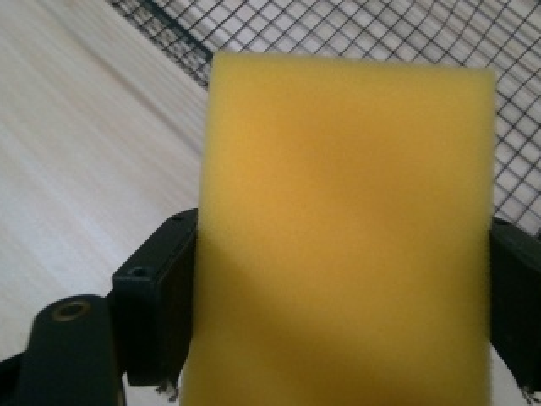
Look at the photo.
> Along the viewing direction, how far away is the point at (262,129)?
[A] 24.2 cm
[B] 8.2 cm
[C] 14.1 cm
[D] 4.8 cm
[B]
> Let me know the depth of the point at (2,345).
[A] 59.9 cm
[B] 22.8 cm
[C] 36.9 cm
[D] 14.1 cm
[B]
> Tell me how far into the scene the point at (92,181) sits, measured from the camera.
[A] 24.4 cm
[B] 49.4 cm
[A]
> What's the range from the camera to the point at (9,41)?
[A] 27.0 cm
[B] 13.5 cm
[A]
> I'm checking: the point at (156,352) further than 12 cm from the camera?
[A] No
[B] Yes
[A]
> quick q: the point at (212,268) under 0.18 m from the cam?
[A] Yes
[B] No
[A]
